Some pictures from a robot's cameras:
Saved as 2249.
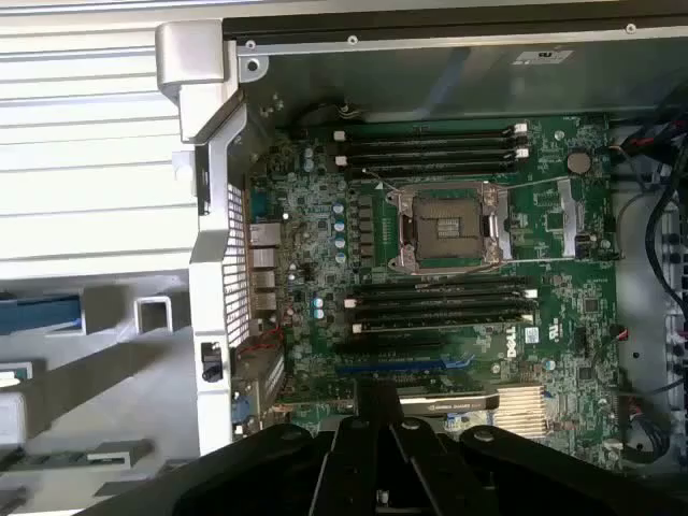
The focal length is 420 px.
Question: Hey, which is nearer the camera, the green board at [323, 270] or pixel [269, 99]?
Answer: pixel [269, 99]

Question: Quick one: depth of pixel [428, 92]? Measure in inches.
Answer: 11.6in

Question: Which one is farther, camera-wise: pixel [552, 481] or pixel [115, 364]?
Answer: pixel [115, 364]

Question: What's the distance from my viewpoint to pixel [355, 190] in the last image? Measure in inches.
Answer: 14.1in

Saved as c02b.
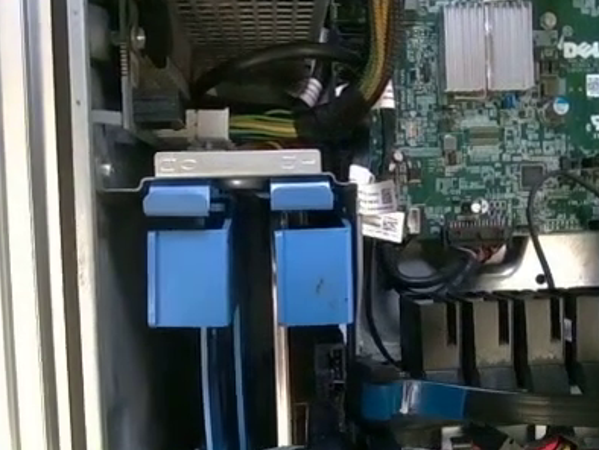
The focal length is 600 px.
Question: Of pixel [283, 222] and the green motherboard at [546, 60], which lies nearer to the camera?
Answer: pixel [283, 222]

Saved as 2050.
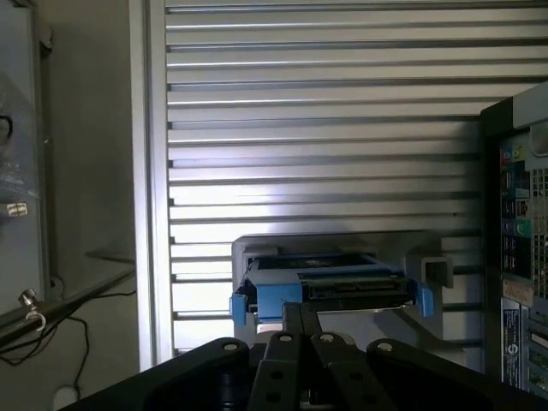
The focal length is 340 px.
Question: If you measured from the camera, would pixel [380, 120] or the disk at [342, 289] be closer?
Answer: the disk at [342, 289]

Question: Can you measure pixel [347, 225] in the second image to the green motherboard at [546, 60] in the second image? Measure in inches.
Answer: 7.7in

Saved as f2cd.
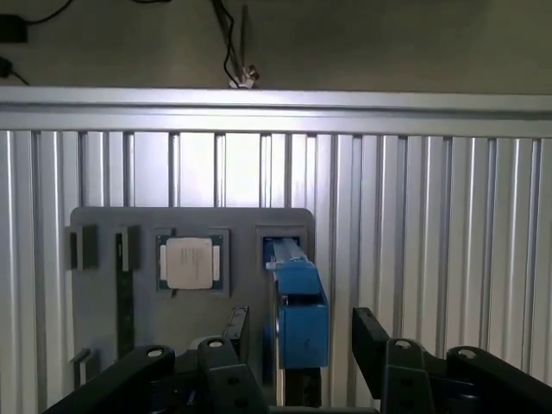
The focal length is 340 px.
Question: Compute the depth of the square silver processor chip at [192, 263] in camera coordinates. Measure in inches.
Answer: 10.8in

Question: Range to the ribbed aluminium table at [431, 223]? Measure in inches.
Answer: 11.8in

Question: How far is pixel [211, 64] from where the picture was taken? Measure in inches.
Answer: 42.9in

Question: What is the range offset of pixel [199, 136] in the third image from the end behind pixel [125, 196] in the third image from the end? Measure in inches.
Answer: 2.1in

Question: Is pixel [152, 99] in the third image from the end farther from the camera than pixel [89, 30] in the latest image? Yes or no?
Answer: no

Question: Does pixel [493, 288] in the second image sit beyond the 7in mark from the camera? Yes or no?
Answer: yes

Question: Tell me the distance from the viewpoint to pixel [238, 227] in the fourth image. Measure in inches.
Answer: 11.3in

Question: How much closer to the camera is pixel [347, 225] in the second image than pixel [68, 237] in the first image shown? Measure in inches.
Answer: 8.3in

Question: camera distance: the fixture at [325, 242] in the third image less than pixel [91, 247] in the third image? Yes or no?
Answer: yes

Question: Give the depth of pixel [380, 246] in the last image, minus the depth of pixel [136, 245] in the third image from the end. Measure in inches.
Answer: 4.9in

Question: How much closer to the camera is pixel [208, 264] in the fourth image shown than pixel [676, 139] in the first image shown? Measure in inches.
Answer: 2.7in

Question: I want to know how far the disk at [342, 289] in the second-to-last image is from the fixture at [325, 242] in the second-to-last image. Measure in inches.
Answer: 6.1in

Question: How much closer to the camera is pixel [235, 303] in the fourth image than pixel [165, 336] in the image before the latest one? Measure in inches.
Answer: 2.4in

